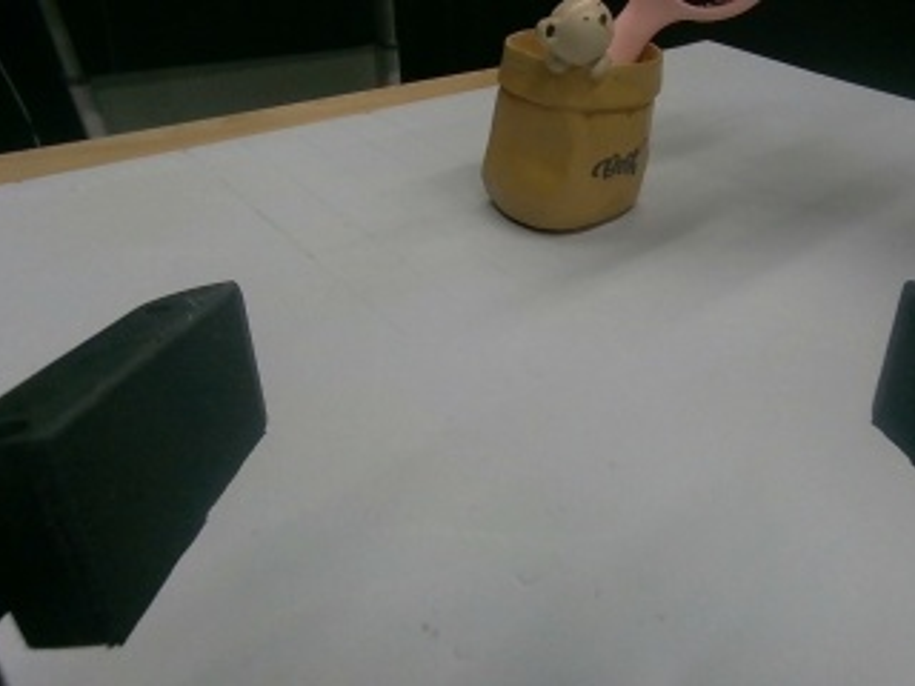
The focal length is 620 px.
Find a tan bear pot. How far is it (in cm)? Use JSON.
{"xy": [564, 161], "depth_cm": 28.0}
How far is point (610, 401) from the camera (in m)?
0.21
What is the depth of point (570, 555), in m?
0.17
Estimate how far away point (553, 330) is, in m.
0.24
